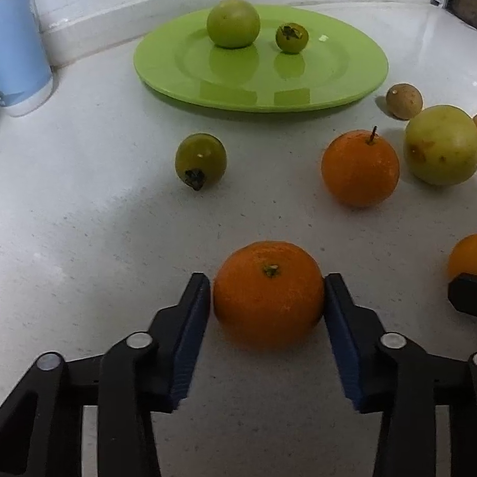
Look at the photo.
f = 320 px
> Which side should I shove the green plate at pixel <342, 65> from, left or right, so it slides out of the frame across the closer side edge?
left
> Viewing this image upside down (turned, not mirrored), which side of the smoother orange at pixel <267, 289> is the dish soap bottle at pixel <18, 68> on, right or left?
right
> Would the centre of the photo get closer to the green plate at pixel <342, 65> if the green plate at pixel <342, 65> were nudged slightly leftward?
yes
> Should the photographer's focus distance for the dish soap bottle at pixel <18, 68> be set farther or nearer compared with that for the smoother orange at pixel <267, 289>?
farther
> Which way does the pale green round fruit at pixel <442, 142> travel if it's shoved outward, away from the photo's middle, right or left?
right
